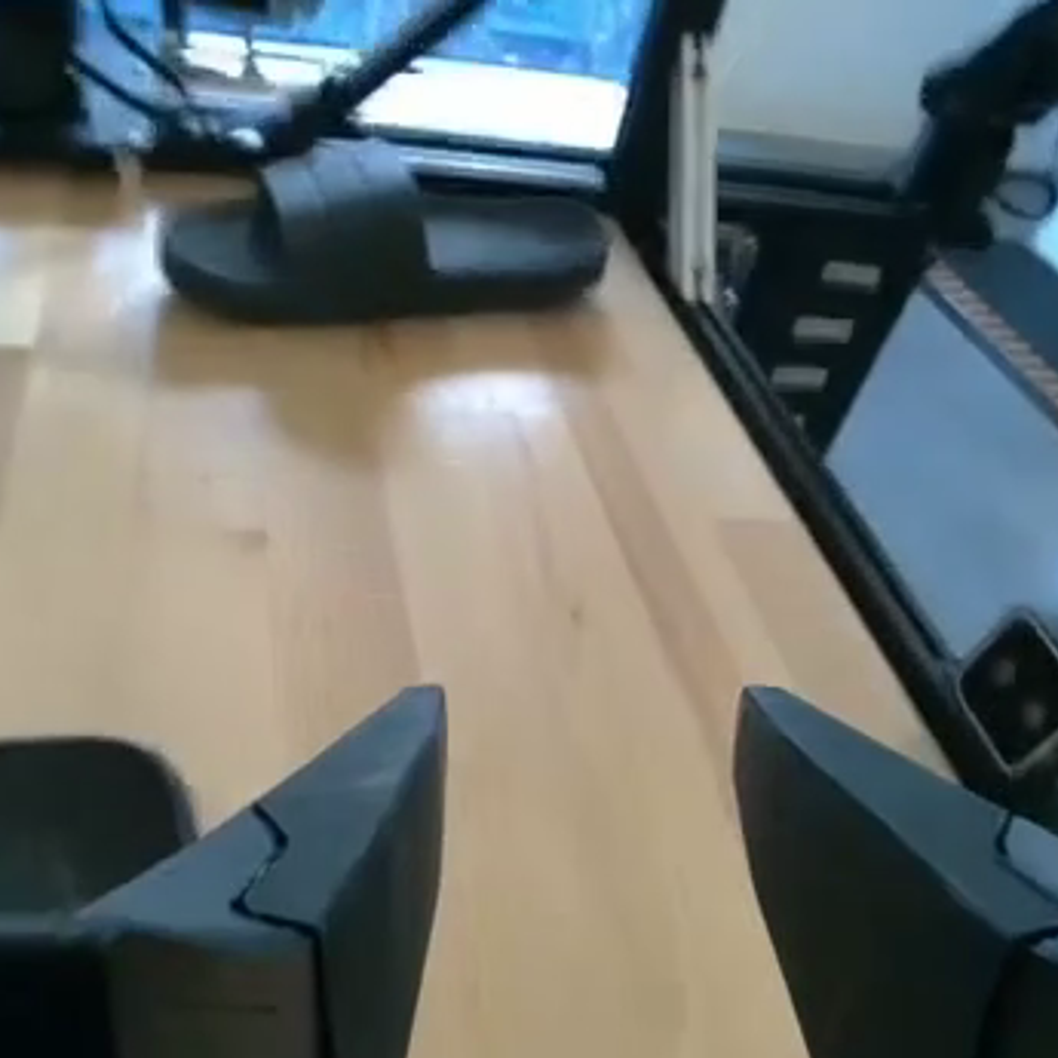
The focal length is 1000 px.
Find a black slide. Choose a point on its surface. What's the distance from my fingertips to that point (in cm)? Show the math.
Where the fingertips would meet: pixel (574, 736), depth ≈ 11.0 cm
Black slide: pixel (345, 246), depth ≈ 45.9 cm
Ahead = object depth - fingertip depth = 45.9 - 11.0 = 34.9 cm
Right of the fingertips ≈ -7.3 cm
Down from the fingertips ≈ -16.5 cm
Distance = √(ahead² + right² + down²) = √(34.9² + (-7.3)² + (-16.5)²) = 39.3 cm
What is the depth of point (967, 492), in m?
1.752
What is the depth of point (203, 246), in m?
0.467
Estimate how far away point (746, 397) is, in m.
0.502
